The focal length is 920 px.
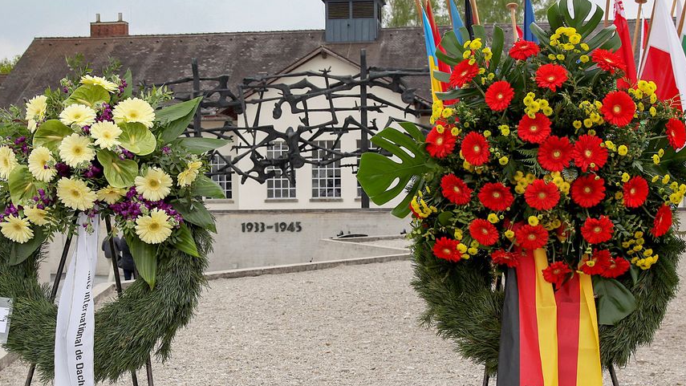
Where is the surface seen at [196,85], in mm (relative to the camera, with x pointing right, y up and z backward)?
(-3289, 2408, -20631)

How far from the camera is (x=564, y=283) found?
172 inches

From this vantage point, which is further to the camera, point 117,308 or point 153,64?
point 153,64

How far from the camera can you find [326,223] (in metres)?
21.5

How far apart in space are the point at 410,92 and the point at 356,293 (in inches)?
274

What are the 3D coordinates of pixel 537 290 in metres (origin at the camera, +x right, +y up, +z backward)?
(0.91, -0.46, -4.33)

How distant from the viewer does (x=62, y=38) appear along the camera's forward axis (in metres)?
37.1

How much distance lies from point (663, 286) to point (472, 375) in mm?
3441

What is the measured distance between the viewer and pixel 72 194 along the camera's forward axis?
4510 millimetres

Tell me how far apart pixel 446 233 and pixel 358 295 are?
8.10 metres

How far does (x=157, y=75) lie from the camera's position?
33783 mm

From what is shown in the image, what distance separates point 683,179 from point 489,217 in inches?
39.5

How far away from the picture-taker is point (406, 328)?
9904 millimetres

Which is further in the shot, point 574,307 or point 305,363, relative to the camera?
point 305,363

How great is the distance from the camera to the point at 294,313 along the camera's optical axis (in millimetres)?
11196

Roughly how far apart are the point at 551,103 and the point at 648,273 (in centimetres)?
93

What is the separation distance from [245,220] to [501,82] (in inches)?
697

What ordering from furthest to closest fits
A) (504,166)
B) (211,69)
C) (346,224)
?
1. (211,69)
2. (346,224)
3. (504,166)

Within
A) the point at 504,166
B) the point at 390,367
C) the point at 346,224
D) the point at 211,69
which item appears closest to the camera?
the point at 504,166

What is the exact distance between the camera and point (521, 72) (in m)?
4.24

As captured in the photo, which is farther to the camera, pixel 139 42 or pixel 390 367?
pixel 139 42

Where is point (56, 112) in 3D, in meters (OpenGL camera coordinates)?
(-1.46, 0.41, -4.69)

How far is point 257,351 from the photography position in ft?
29.2
